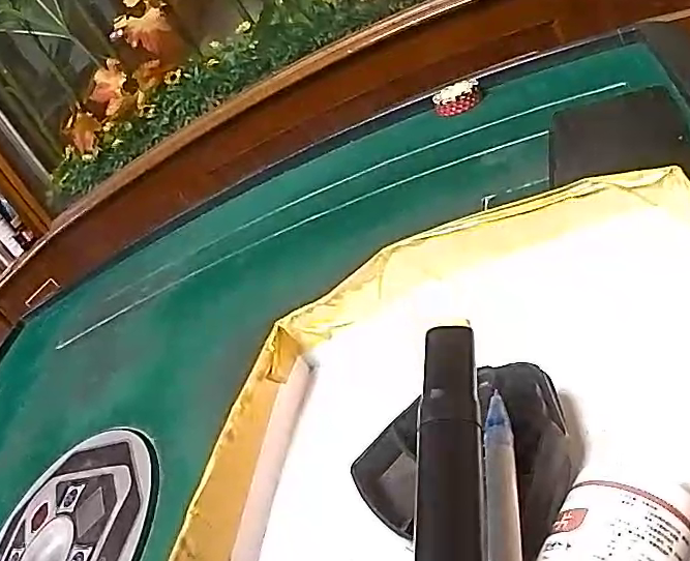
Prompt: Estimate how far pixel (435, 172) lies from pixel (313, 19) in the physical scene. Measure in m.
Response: 0.938 m

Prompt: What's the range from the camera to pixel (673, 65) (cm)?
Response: 36.7 cm

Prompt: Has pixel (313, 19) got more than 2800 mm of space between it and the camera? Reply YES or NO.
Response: NO

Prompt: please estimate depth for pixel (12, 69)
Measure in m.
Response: 1.386 m

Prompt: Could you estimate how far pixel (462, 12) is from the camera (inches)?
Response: 42.4 in

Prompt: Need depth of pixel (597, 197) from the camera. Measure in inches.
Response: 8.5 in

